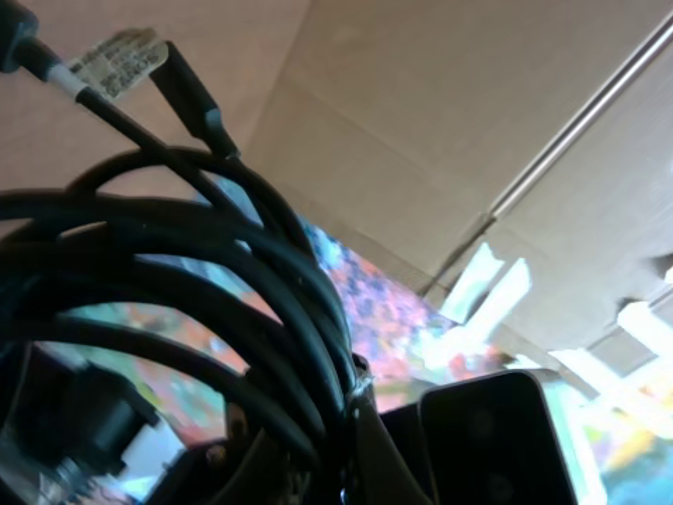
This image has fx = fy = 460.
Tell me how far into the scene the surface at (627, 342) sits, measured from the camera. 86.8 cm
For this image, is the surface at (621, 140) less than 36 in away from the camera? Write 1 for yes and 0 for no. 1
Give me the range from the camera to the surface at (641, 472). 103.3 cm
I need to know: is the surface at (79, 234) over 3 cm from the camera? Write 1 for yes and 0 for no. 1
